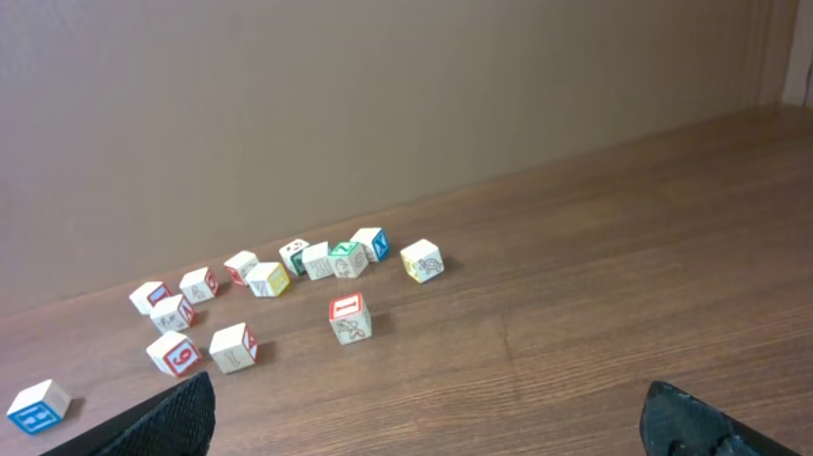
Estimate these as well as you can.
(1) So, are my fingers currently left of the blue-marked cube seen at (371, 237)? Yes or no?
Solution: no
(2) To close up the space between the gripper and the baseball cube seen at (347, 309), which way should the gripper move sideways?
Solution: left
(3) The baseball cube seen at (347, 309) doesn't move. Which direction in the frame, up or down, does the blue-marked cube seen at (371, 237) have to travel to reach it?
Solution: down
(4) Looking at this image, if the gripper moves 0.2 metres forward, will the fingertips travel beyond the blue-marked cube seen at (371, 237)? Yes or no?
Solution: no
